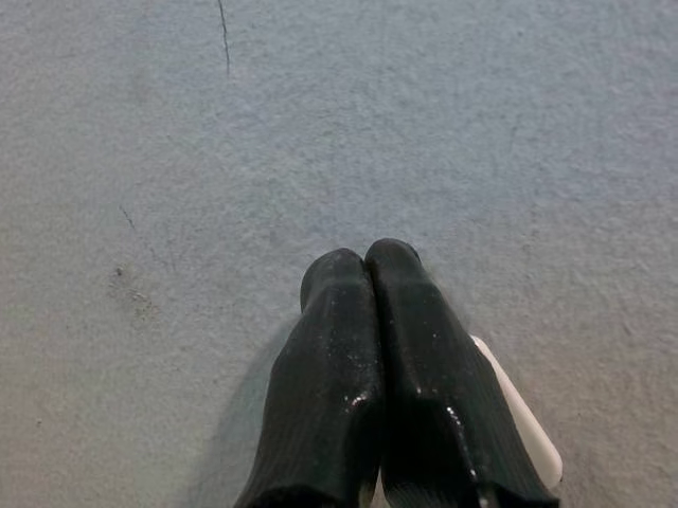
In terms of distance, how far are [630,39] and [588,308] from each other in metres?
0.058

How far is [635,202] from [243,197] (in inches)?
3.69

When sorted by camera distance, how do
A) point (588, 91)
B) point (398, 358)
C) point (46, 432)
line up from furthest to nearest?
point (46, 432) → point (588, 91) → point (398, 358)

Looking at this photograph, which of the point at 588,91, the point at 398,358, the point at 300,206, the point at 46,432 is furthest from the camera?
the point at 46,432

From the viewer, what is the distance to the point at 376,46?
10.5 centimetres

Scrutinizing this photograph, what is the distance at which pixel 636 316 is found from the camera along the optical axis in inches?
3.60

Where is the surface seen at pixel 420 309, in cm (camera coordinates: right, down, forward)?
(1.4, 1.0, 6.9)

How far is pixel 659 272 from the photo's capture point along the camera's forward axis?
9.0 cm

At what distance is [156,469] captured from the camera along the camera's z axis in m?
0.133

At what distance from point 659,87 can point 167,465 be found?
0.533ft

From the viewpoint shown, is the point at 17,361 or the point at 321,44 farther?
the point at 17,361

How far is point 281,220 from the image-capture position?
4.55 inches

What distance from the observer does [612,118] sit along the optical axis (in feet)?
0.299

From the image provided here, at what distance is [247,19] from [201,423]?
0.116 metres

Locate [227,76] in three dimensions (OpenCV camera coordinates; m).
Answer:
(-0.030, -0.046, 0.117)

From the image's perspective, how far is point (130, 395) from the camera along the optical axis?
135 millimetres

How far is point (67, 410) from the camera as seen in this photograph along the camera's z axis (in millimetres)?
142

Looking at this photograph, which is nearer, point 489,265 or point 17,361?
point 489,265

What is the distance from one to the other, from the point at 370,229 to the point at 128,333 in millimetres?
84

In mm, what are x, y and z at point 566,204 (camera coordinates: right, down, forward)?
(51, -9, 94)

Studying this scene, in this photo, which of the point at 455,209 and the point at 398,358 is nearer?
the point at 398,358

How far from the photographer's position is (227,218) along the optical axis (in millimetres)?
120

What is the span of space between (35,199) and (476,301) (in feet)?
0.449
